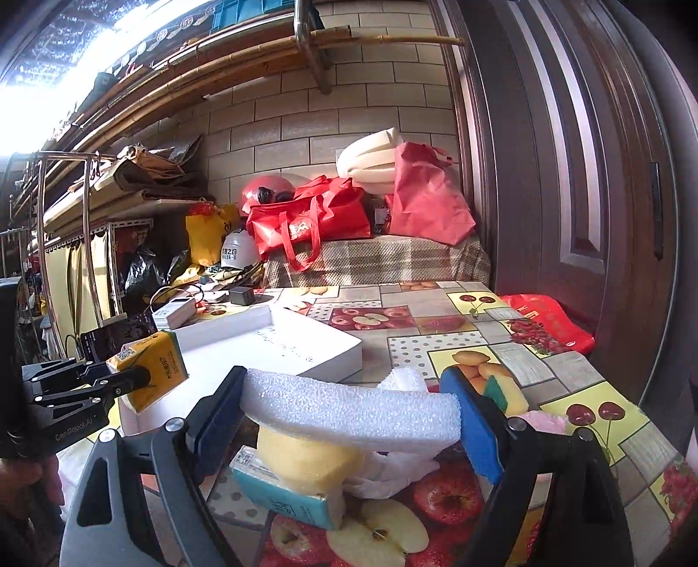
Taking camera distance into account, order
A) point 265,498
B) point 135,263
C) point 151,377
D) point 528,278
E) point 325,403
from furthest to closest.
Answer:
point 135,263 > point 528,278 > point 151,377 > point 265,498 > point 325,403

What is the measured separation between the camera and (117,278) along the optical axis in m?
0.860

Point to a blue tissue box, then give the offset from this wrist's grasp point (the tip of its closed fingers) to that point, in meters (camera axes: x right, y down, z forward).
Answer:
[284, 493], offset (-0.038, 0.081, -0.004)

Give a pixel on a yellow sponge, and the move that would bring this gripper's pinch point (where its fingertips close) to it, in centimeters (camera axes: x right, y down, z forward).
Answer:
(306, 458), offset (-2.2, 4.9, -0.7)

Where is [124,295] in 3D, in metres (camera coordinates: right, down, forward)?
(-0.986, -0.003, 0.895)

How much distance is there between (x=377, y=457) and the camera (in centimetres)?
15.8

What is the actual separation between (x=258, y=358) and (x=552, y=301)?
804 millimetres

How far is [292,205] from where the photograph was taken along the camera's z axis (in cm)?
84.1

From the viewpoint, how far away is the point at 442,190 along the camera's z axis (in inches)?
29.15

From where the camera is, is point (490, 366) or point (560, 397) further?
point (490, 366)

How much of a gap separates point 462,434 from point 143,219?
1.455 m

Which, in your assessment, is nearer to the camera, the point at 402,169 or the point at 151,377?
the point at 151,377

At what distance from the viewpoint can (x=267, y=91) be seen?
1001mm

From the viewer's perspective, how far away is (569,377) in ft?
0.799

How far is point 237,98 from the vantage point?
1018 mm

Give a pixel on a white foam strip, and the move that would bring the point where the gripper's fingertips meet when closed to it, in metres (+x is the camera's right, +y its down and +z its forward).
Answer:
(349, 408), offset (0.000, 0.004, -0.037)

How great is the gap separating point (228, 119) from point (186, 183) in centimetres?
40.2

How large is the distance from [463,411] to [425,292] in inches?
22.28

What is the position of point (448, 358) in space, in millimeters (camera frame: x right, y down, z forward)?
(144, 88, 355)

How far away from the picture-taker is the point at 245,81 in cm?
95.9
